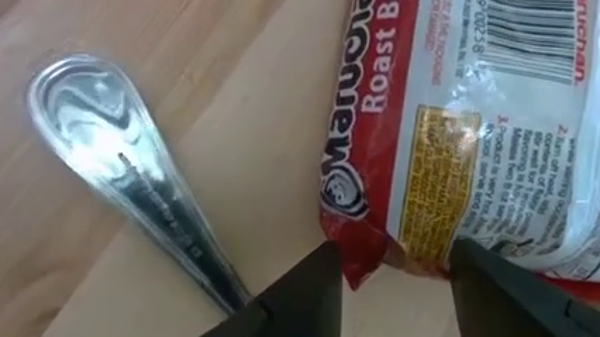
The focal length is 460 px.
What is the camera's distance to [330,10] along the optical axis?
12.8cm

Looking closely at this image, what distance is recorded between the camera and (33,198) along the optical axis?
107 millimetres

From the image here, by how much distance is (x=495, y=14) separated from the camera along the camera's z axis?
0.324 feet

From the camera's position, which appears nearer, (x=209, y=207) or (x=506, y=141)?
(x=506, y=141)

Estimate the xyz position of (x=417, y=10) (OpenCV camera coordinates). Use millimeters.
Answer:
(26, -35, 100)

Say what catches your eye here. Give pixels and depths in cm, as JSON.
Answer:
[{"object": "metal spoon", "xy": [120, 155], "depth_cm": 10.8}]

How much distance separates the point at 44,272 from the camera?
0.350 feet

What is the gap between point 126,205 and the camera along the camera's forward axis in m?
0.108

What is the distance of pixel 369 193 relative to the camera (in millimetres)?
98

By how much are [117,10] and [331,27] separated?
0.174 feet

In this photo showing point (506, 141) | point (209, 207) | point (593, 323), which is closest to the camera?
point (593, 323)

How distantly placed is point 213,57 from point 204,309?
6.3 cm

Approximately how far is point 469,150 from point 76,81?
88 millimetres

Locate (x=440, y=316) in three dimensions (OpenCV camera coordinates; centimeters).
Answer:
(4.2, 4.5, 13.2)

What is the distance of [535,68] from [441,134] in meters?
0.027

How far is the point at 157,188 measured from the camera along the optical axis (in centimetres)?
11.0

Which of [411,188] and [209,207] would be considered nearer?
[411,188]

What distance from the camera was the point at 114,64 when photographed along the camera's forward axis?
113 millimetres
